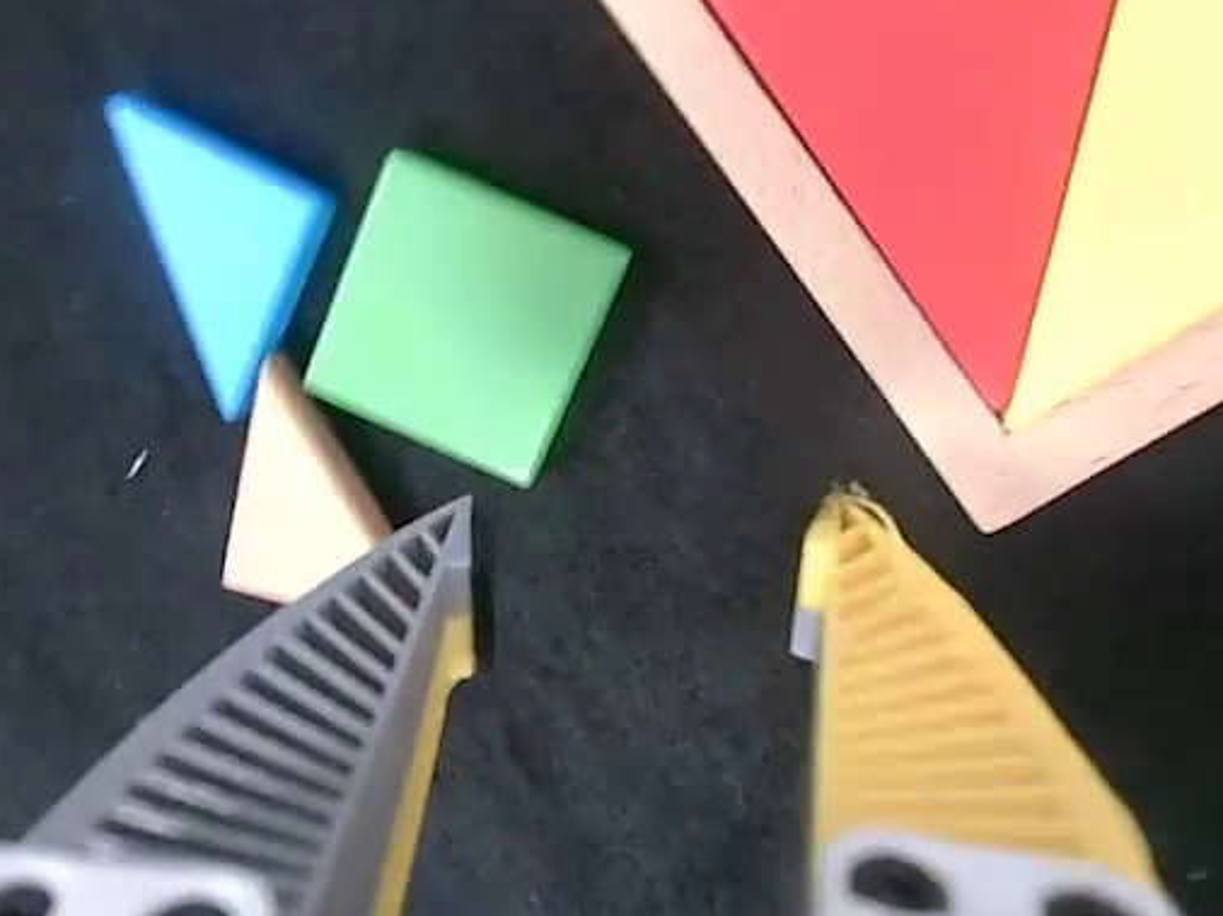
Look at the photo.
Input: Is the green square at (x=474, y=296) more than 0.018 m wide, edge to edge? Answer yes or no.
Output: yes
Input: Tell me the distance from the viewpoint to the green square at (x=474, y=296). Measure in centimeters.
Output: The depth is 14.3 cm.
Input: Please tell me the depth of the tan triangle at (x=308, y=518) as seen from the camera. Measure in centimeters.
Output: The depth is 15.5 cm.
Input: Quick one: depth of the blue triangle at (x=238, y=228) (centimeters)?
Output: Its depth is about 14.7 cm.
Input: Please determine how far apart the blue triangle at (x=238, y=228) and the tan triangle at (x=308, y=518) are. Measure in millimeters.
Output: I get 41 mm.
